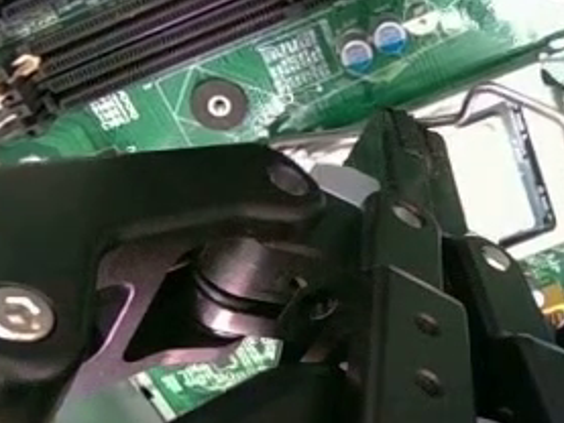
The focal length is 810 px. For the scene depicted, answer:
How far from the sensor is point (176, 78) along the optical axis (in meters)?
0.17

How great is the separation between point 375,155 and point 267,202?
43 millimetres

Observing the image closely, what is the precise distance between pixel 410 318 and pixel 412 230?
29mm

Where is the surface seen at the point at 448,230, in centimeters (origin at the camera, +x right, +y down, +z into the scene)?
(2.8, 0.3, 13.3)

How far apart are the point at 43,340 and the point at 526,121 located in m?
0.12

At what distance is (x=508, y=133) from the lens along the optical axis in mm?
170

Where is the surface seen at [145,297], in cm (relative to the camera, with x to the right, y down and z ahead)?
(-1.7, 1.1, 10.3)

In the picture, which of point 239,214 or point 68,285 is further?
point 239,214

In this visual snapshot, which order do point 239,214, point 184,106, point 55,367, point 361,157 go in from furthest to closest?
point 184,106, point 361,157, point 239,214, point 55,367

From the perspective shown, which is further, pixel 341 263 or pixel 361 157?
pixel 361 157

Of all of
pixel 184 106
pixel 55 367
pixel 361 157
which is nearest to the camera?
pixel 55 367

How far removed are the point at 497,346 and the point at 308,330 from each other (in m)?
0.03

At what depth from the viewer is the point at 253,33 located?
0.16 metres

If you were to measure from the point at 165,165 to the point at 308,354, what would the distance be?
0.100ft

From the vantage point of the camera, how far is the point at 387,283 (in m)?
0.10

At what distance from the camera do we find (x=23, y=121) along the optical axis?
159 mm

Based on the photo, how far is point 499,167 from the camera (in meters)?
0.17

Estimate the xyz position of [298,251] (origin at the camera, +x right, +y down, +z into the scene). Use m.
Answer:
(0.002, 0.005, 0.112)

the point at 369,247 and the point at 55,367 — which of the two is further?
the point at 369,247

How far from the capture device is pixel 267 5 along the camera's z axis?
0.510 feet

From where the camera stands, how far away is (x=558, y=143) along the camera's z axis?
0.567 feet

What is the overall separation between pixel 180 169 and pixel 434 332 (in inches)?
1.51

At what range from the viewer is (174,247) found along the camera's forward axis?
0.10m
